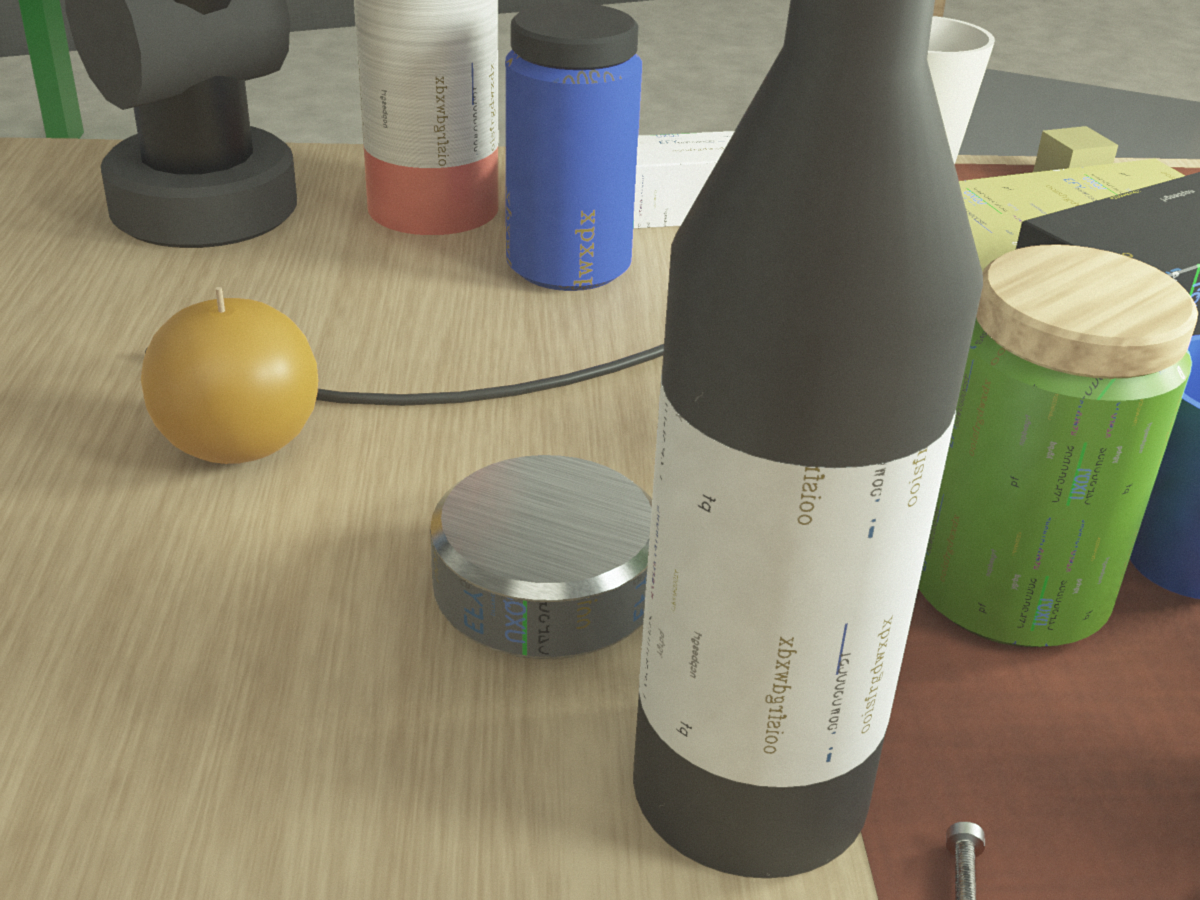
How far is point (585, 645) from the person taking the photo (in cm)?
47.7

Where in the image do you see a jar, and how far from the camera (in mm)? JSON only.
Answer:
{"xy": [571, 144], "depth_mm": 662}

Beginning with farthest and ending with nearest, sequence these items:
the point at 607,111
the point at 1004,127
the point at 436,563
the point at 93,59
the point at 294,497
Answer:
the point at 1004,127
the point at 93,59
the point at 607,111
the point at 294,497
the point at 436,563

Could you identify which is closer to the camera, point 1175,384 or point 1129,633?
point 1175,384

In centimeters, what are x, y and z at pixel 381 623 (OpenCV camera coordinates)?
(-7.9, 6.3, 49.5)

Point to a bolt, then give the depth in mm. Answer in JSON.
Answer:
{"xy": [965, 855], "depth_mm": 406}

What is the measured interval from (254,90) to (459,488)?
269.5 cm

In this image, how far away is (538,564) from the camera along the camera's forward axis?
1.544 feet

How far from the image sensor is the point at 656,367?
25.67 inches

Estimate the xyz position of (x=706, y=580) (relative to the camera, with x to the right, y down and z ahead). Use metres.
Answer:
(0.028, 0.034, 0.353)

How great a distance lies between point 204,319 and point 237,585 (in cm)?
11.1

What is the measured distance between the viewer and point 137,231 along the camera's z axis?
0.736 m

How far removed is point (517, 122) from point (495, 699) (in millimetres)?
320

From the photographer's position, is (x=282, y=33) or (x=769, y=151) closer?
(x=769, y=151)

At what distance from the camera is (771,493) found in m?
0.329

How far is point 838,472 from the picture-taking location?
32.3 centimetres

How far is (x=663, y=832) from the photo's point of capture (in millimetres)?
416

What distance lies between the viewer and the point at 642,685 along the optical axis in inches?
15.99

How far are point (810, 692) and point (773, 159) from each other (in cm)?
14.5
